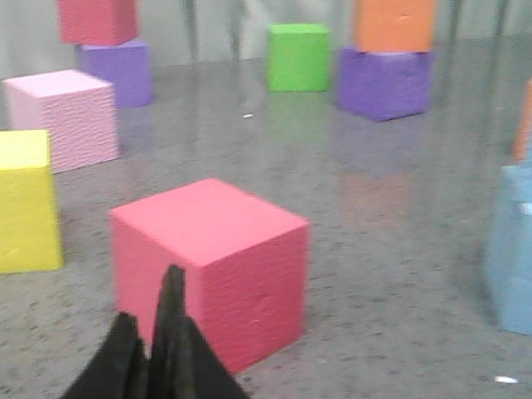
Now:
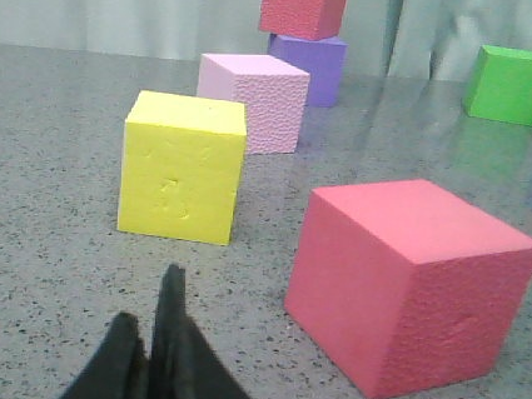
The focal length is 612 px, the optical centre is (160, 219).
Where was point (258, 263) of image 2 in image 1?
[91, 280]
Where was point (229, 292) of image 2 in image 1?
[66, 316]
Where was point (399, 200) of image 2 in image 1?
[192, 204]
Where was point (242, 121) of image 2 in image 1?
[44, 150]
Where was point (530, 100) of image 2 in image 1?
[315, 69]
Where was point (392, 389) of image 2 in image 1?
hidden
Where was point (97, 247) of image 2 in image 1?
out of view
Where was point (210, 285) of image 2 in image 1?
[48, 313]
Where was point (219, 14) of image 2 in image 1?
[26, 28]
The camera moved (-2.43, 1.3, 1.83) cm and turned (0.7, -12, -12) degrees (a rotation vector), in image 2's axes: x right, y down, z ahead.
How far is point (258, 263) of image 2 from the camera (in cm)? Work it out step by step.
Same point in image 1: (91, 280)
Lens distortion: small
Corrected for the turn = (91, 280) rotated by (-0.7, 12, 12) degrees = (207, 285)
Disparity in x = 207 - 258 = -51 px
Pixels from centre = 207 - 160 = 47 px
Depth = (focal length · move right - pixels from centre · move ahead) / disparity = (612 · (-2.43) - 47 · 1.83) / (-51) = (-1487.16 - 86.01) / (-51) = -1573.17 / (-51) = 30.8 cm
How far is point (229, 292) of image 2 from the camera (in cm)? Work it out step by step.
Same point in image 1: (66, 316)
Lens distortion: small
Corrected for the turn = (66, 316) rotated by (-0.7, 12, 12) degrees = (175, 314)
Disparity in x = 175 - 229 = -54 px
Pixels from centre = 175 - 160 = 15 px
Depth = (focal length · move right - pixels from centre · move ahead) / disparity = (612 · (-2.43) - 15 · 1.83) / (-54) = (-1487.16 - 27.45) / (-54) = -1514.61 / (-54) = 28.0 cm
